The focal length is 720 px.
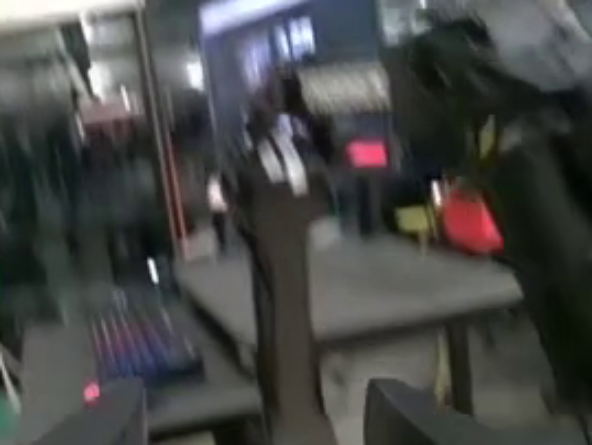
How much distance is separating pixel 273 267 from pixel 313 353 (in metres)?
0.097

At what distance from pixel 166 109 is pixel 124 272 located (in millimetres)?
845

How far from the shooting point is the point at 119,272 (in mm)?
3564

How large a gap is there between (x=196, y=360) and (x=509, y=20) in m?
0.816

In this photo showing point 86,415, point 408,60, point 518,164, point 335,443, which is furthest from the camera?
point 335,443

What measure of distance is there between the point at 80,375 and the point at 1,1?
2.560 m

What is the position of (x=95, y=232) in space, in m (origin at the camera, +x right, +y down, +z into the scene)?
(-1.021, 0.050, 3.525)

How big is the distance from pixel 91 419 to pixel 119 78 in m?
3.501

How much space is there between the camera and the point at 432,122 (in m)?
0.350

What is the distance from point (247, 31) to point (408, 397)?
130.8 centimetres

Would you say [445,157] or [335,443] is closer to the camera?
[445,157]

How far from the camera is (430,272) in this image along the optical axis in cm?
127.5

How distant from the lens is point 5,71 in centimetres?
326.5

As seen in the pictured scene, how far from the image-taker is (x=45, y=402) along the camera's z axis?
3.391ft

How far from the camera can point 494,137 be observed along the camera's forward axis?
326 mm

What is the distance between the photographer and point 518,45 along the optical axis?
1.087ft

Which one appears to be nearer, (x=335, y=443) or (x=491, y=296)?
(x=335, y=443)

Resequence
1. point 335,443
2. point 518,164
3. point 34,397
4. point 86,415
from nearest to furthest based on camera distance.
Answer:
1. point 86,415
2. point 518,164
3. point 335,443
4. point 34,397

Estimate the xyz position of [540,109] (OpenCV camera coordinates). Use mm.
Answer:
(99, -46, 314)

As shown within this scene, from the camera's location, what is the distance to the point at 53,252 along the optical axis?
3483 mm

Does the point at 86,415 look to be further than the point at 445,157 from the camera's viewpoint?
No

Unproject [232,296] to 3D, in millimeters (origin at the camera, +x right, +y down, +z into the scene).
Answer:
(-120, 136, 1299)

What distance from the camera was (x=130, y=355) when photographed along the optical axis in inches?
43.09
